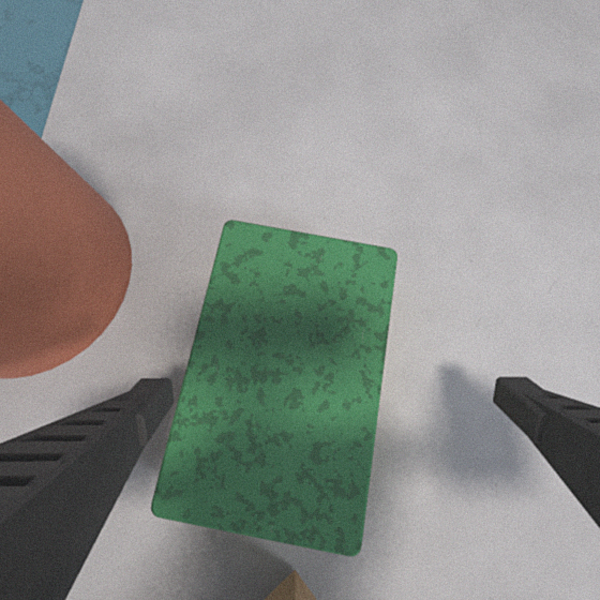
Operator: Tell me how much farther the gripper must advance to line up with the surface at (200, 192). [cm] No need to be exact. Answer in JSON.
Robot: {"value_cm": 7}
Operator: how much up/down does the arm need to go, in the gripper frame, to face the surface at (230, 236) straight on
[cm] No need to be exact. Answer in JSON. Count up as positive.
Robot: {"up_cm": 4}
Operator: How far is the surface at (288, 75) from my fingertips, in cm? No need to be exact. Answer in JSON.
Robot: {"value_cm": 16}
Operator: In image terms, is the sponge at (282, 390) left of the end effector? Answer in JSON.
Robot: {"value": true}
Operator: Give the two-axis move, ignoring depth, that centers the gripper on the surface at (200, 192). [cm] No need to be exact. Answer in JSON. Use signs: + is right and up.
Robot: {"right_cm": -6, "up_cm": 6}
